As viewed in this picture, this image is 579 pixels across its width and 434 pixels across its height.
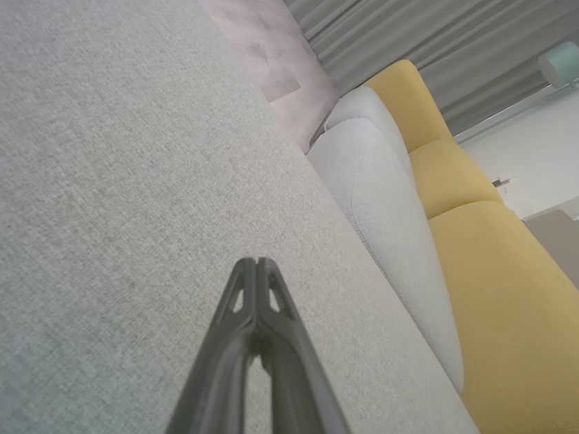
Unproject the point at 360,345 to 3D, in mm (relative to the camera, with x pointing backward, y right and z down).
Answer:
(-273, 57, 103)

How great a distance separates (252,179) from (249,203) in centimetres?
2.7

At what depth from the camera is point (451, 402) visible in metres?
0.431

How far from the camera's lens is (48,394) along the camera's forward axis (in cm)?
9.8

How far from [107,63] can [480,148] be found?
320.4 centimetres

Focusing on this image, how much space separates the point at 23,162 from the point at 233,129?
0.167 metres

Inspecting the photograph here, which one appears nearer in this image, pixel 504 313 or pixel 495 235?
pixel 504 313

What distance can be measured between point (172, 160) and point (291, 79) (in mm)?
2140

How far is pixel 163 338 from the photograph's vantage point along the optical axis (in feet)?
0.451

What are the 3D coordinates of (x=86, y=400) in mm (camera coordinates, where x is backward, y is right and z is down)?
(-106, -70, 64)

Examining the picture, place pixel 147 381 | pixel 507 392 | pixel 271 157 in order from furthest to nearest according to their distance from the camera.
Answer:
pixel 507 392
pixel 271 157
pixel 147 381

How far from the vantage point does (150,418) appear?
12.0cm

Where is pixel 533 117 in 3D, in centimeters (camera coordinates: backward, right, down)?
(-286.2, 190.3, -77.6)

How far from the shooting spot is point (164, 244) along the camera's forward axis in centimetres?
15.9

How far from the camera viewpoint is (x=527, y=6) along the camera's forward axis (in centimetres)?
299.7

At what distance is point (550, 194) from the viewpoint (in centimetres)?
186.8

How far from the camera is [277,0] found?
121.98 inches

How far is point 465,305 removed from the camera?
3.568ft

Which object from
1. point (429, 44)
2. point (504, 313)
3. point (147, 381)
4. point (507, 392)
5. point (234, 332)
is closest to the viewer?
point (234, 332)

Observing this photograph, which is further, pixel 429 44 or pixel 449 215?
pixel 429 44

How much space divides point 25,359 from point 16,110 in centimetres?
9.9

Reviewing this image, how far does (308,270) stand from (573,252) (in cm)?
163.9

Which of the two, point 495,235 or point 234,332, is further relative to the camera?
point 495,235
